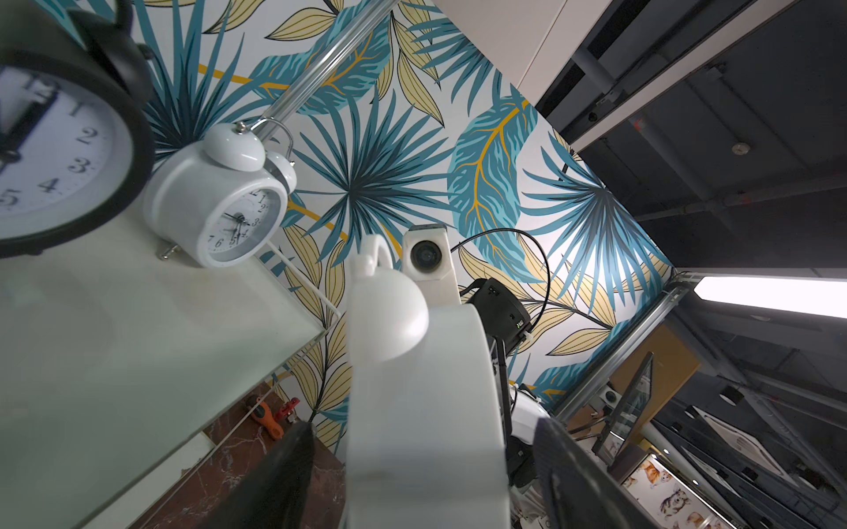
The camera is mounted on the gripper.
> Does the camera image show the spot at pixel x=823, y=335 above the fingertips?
Yes
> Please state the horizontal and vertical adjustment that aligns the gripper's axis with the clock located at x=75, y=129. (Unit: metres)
Left 0.143 metres and up 0.079 metres
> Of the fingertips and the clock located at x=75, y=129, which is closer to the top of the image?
The clock located at x=75, y=129
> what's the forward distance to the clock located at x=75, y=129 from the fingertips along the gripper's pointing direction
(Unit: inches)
2.7 inches
